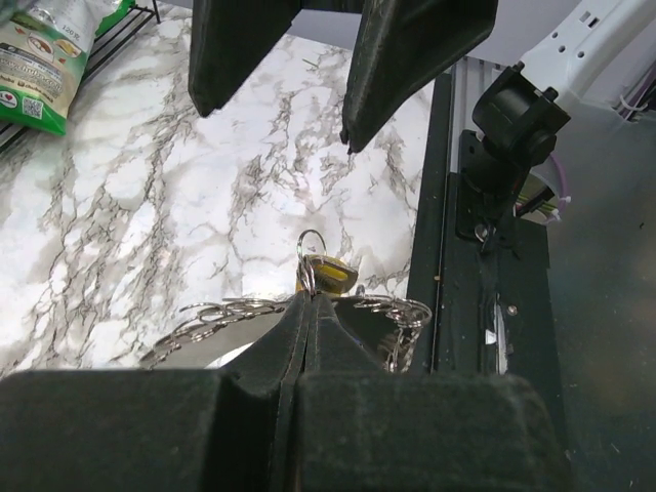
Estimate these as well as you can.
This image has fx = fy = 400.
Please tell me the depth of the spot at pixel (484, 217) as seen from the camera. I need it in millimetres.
around 486 mm
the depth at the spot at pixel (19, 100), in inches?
around 16.4 in
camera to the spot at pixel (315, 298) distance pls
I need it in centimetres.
around 13.9 cm
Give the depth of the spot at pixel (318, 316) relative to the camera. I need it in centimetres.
around 11.7 cm
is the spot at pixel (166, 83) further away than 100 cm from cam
no
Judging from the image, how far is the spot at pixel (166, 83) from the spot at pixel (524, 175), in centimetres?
around 49.0 cm
